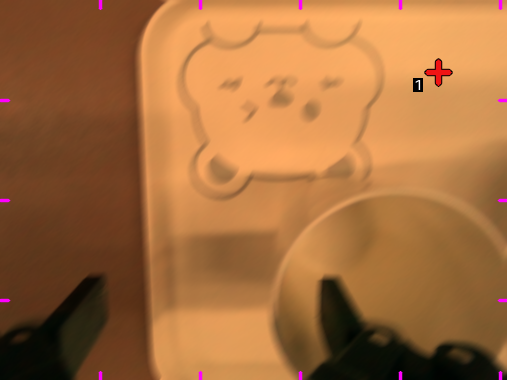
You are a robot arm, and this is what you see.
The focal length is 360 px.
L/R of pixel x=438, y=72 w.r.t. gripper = Right.
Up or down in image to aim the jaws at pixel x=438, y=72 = Up.
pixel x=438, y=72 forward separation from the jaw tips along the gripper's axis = 3 cm.
